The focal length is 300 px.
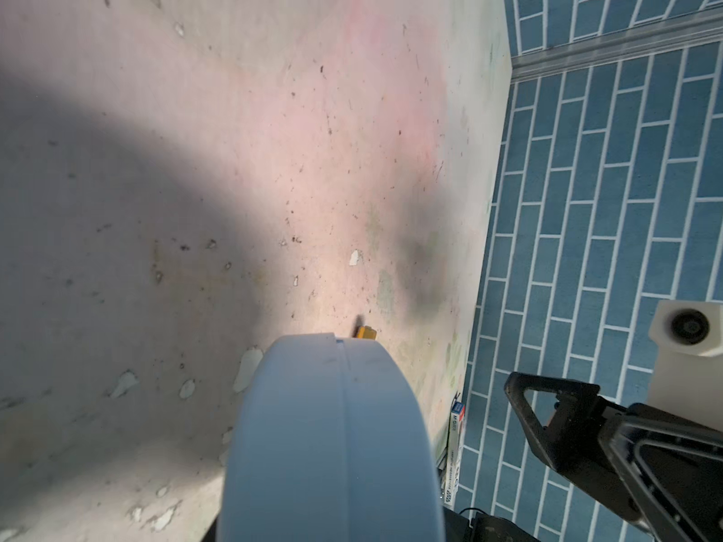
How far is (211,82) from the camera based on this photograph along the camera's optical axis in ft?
0.350

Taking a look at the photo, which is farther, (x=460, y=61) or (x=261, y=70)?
(x=460, y=61)

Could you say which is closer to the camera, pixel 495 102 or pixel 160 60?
pixel 160 60

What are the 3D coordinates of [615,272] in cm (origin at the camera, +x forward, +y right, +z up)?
(62.9, 46.8, -0.5)

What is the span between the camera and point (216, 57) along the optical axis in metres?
0.108

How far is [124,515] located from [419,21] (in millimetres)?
336

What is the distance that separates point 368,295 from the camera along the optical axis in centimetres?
23.5

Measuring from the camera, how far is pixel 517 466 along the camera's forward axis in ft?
2.251

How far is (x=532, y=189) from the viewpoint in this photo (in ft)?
2.308

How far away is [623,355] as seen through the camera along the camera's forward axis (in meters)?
0.614

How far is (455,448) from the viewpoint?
60.0 cm

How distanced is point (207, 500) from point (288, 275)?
101 mm

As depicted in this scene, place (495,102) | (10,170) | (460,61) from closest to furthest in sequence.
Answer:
(10,170) → (460,61) → (495,102)

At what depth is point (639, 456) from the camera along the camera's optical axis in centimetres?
18.7

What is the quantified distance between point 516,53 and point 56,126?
0.813 m

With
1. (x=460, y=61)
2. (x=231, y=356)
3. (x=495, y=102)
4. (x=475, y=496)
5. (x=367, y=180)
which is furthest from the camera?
(x=475, y=496)

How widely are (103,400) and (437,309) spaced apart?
377 millimetres

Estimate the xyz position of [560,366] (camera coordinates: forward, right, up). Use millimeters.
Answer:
(658, 398, -183)

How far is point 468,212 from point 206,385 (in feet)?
1.556

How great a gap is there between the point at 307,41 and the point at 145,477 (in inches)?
7.33

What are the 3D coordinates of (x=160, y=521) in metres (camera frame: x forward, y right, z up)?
(0.102, -0.078, -0.090)

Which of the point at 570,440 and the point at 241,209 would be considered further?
the point at 570,440

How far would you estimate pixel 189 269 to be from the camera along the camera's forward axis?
0.105 m
